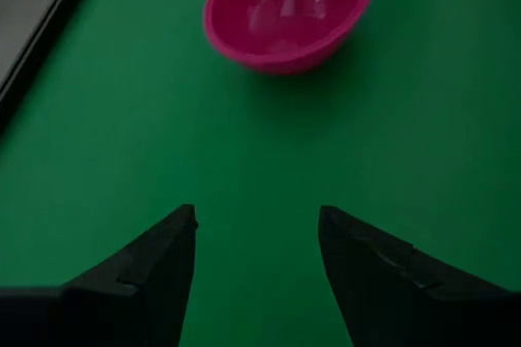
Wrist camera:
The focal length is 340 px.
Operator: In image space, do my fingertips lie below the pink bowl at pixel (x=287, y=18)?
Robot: Yes.
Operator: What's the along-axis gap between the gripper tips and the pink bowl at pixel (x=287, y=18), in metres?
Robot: The pink bowl at pixel (x=287, y=18) is 0.208 m ahead.
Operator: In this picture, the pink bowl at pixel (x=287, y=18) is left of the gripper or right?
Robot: right
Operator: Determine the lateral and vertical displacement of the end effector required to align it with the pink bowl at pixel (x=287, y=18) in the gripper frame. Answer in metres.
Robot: In the end effector's frame, pointing the fingers straight at the pink bowl at pixel (x=287, y=18) calls for a shift of 0.035 m to the right and 0.076 m up.
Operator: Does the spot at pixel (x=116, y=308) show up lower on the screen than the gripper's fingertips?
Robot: Yes.
